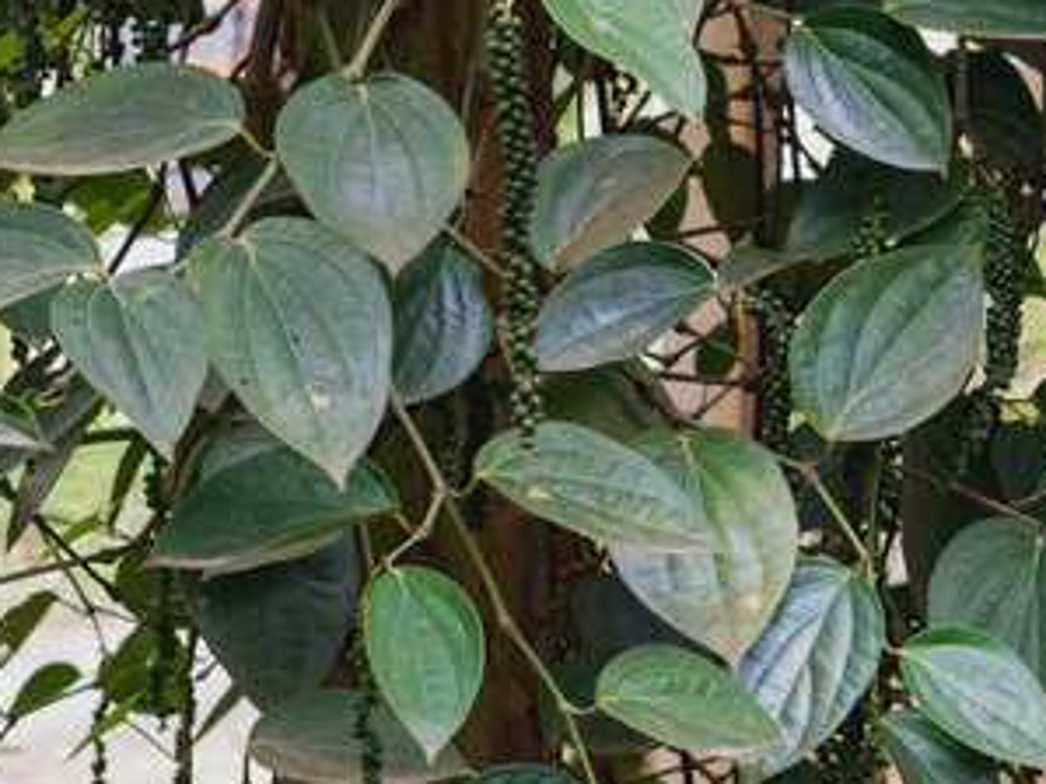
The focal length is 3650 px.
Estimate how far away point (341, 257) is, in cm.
113.0
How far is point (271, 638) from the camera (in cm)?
124.3
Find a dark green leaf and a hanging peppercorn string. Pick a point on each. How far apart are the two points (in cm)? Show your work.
Dark green leaf: pixel (120, 124), depth ≈ 117.6 cm
Hanging peppercorn string: pixel (516, 218), depth ≈ 118.3 cm
Offset in the image plane ≈ 13.1 cm
Depth offset = 118.3 − 117.6 = 0.7 cm
Distance = √(offset in the image plane² + depth offset²) = √(13.1² + 0.7²) = 13.1 cm
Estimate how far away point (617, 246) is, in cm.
123.2
